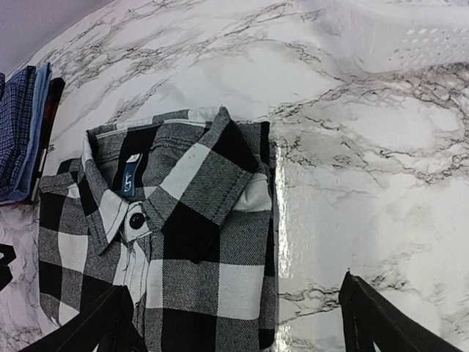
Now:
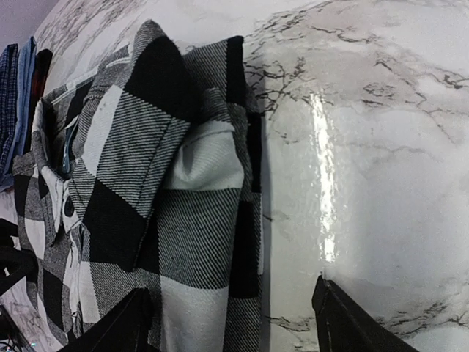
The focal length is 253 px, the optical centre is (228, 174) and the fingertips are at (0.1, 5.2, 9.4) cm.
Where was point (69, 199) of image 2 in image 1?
[139, 216]
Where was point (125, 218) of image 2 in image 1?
[201, 226]
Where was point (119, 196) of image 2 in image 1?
[199, 212]
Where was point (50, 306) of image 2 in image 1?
[90, 307]
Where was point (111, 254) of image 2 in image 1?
[184, 251]
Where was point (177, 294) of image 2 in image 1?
[234, 272]
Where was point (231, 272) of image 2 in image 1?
[266, 258]
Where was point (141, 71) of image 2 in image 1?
[223, 140]
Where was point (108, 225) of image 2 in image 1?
[185, 232]
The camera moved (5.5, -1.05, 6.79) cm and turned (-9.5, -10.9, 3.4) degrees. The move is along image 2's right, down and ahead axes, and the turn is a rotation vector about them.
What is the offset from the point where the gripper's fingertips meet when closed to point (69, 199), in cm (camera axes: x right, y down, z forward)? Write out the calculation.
Same point in image 1: (139, 216)
Lens distortion: too large to triangulate
Depth by eye ≈ 11.9 cm
Right of the camera ≈ -8.6 cm
Down from the camera ≈ 1.4 cm
From the fingertips = (right, down, depth) - fingertips = (-8.6, 1.4, 11.9) - (0.1, 5.2, 9.4) = (-8.7, -3.8, 2.5) cm
Between the fingers? no
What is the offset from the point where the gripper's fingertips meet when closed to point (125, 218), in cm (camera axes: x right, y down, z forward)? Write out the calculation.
Same point in image 1: (201, 226)
Lens distortion: small
Without the rotation = (201, 226) rotated by (9.5, 10.9, -3.4) degrees = (251, 183)
Disparity in x = 251 - 125 = 126 px
Pixels from centre = 251 - 228 = 23 px
Depth = (focal length * move right - pixels from centre * move ahead) / disparity = (253 * 5.5 - 23 * 6.79) / 126 = (1391.5 - 156.17) / 126 = 1235.33 / 126 = 9.8 cm
Right of the camera ≈ -4.2 cm
Down from the camera ≈ 1.8 cm
From the fingertips = (right, down, depth) - fingertips = (-4.2, 1.8, 9.8) - (0.1, 5.2, 9.4) = (-4.3, -3.4, 0.4) cm
Between the fingers? no
